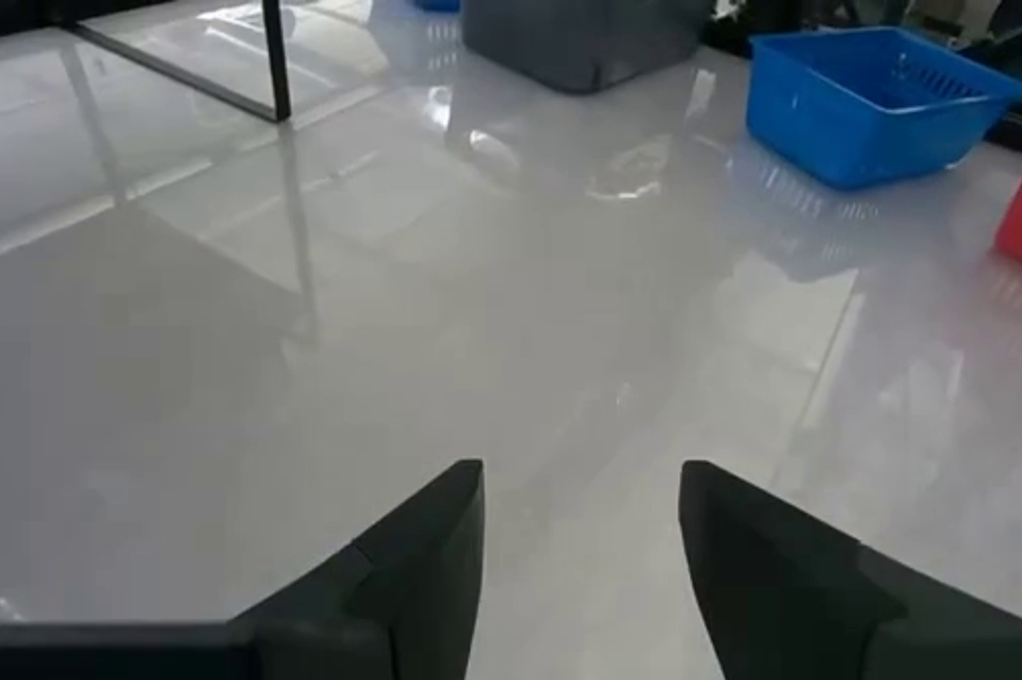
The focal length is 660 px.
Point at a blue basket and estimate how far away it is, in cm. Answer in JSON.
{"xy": [874, 108], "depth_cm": 37.3}
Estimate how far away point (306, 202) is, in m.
0.35
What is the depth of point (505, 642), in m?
0.20
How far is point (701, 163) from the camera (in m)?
0.44
